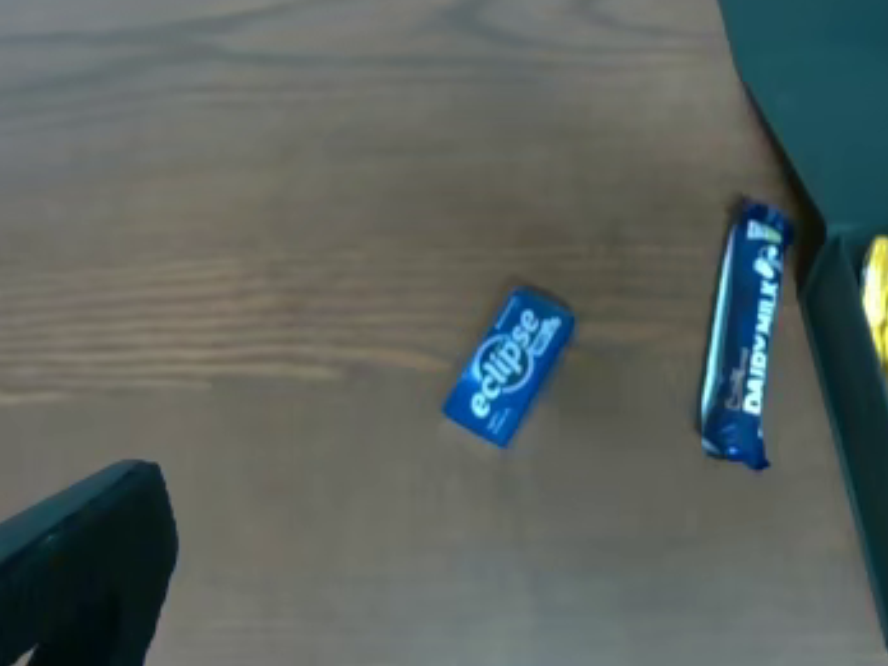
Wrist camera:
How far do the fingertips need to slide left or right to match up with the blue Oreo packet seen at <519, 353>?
1.3 cm to the left
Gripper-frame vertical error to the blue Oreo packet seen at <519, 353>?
18.5 cm down
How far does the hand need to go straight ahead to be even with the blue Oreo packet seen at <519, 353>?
about 29.0 cm
